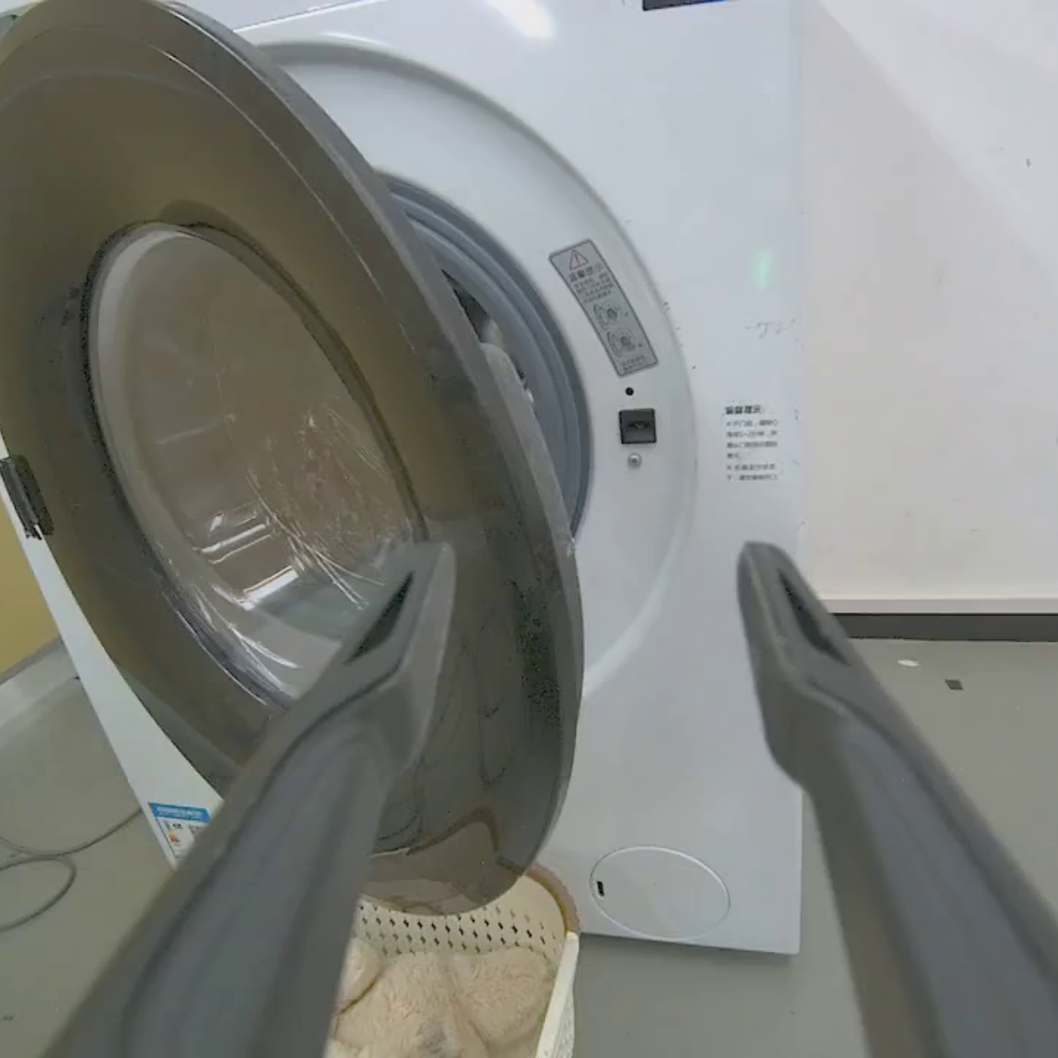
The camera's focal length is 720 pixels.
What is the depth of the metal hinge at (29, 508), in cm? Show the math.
Actual span: about 6.4 cm
Edge pixels: (9, 456), (41, 538)
Span in pixels = sqrt((41 - 9)^2 + (538 - 456)^2) = 88 px
Depth = focal length * actual span / span in pixels = 720 * 6.4 / 88 = 52.4 cm
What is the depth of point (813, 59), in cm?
77.4
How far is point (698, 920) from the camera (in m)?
0.607
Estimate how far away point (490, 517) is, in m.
0.248
